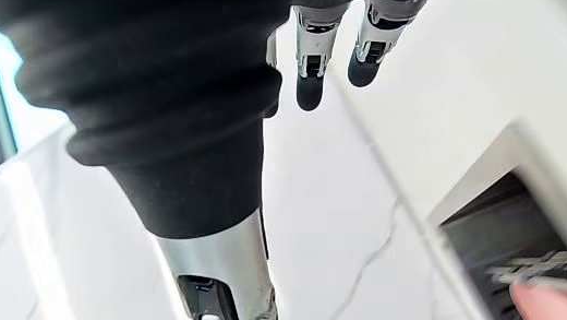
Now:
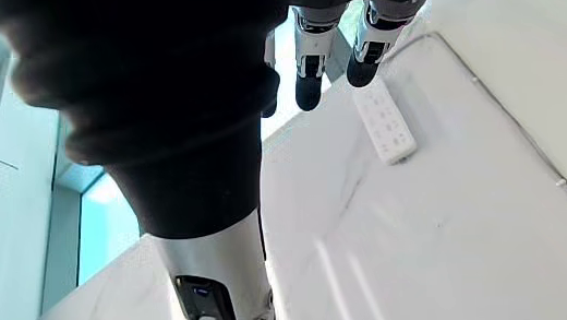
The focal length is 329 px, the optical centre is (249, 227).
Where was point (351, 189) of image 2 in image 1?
hidden
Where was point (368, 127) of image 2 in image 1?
hidden
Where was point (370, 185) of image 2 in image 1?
hidden
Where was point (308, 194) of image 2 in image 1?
hidden
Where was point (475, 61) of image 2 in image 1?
hidden
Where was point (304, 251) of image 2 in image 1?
hidden
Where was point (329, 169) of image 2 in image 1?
hidden
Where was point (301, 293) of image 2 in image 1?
hidden
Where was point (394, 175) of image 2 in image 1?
hidden
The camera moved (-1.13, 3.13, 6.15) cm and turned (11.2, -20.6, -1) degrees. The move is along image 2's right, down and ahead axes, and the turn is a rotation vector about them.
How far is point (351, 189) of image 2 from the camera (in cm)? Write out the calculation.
Match in image 1: hidden, so can't triangulate
Depth by eye ~ 73.9 cm
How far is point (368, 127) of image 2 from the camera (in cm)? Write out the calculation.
Match in image 1: hidden, so can't triangulate
Depth by eye ~ 75.7 cm
